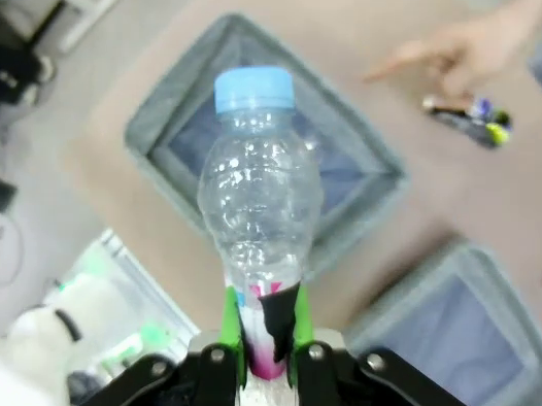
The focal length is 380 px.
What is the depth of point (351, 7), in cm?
45.1
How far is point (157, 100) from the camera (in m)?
0.443
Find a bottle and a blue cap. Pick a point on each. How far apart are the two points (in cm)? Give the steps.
Bottle: pixel (260, 197), depth ≈ 13.0 cm
Blue cap: pixel (255, 87), depth ≈ 13.3 cm
Offset across the image ≈ 4.0 cm
Depth offset = 13.3 − 13.0 = 0.3 cm
Distance = √(offset across the image² + depth offset²) = √(4.0² + 0.3²) = 4.0 cm
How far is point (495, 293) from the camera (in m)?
0.406
